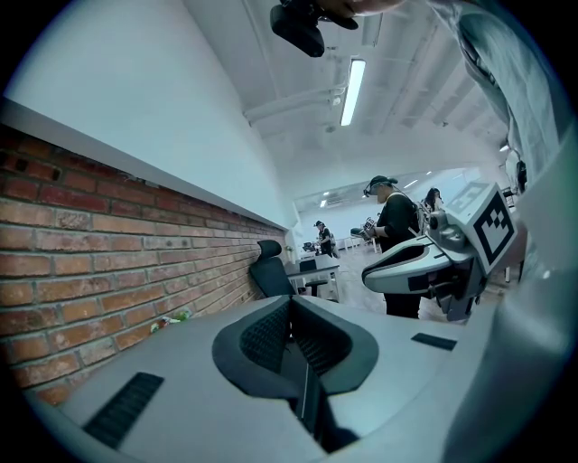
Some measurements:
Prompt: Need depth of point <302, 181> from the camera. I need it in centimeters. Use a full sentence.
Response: The camera sees point <302, 181> at a depth of 333.2 centimeters.

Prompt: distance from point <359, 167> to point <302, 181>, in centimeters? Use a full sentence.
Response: Measured in 3D, the distance from point <359, 167> to point <302, 181> is 151.8 centimeters.

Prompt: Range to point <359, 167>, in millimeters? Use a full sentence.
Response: Looking through the camera, point <359, 167> is about 3095 millimeters away.

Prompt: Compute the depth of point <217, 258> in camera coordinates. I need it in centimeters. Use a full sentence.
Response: The camera sees point <217, 258> at a depth of 83.4 centimeters.

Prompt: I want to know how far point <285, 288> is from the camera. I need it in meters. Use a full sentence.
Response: The distance between the lens and point <285, 288> is 1.404 meters.

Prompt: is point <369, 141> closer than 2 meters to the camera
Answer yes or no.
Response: No.

